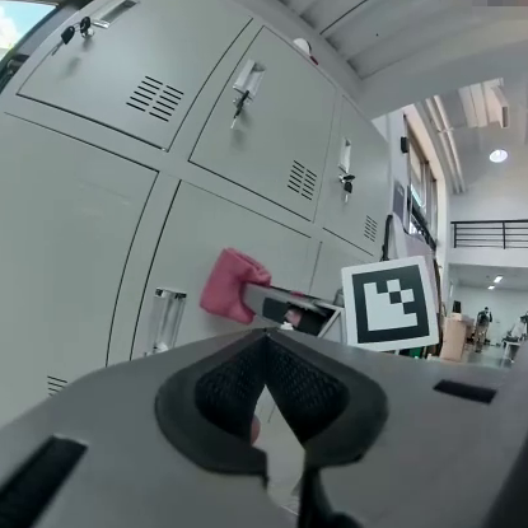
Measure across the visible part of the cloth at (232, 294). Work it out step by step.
True span ≈ 7.6 cm
Edges: (222, 315), (250, 257)
Span in pixels = sqrt((250 - 222)^2 + (315 - 257)^2) = 64 px
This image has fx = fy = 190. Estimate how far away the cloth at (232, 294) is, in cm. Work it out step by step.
Depth = focal length * true span / span in pixels = 190 * 7.6 / 64 = 22.6 cm
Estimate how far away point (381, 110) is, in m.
1.163
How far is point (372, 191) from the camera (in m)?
0.521
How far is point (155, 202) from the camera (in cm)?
23.0
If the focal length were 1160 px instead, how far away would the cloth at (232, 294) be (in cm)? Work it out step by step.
Depth = focal length * true span / span in pixels = 1160 * 7.6 / 64 = 137.8 cm
